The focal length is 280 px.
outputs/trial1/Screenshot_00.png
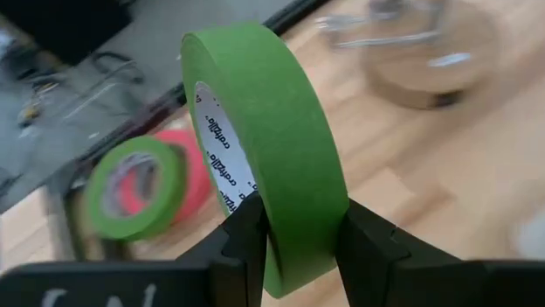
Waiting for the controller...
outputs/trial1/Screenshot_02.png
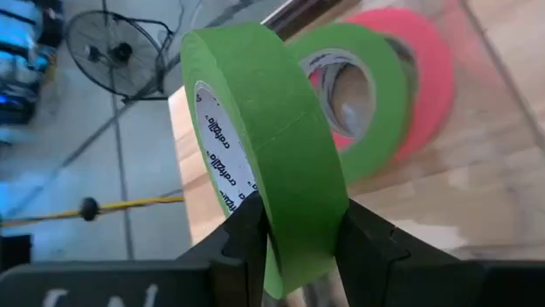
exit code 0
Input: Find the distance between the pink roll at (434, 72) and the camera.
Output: ~197 millimeters.
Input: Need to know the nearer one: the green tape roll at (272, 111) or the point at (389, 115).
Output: The green tape roll at (272, 111).
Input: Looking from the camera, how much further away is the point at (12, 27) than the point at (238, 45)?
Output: ~3009 millimeters.
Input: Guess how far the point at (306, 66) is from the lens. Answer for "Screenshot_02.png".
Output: ~232 millimeters.
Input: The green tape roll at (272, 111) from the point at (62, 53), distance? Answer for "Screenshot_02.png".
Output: ~4023 millimeters.
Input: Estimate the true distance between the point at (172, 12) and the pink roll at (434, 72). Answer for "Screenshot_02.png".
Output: ~2098 millimeters.
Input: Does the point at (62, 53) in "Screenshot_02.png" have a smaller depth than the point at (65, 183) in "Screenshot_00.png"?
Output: No.
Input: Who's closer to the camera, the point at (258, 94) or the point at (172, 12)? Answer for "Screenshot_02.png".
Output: The point at (258, 94).
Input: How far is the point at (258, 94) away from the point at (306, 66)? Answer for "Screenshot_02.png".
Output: ~160 millimeters.
